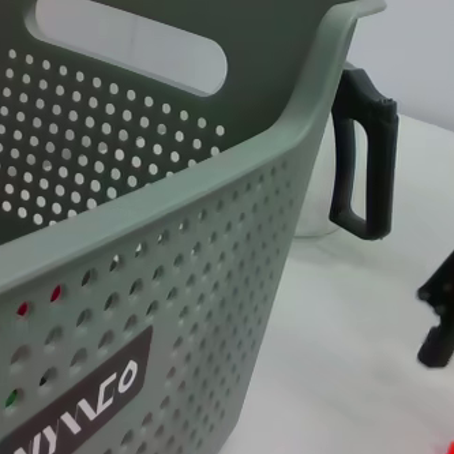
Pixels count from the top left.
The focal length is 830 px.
Suppose the fingers open to 0.07m. Is the black handle too wide to slip between them? Write 1 for yes and 0 for no.
0

Which side of the image should the black handle move toward to become horizontally centred?
left

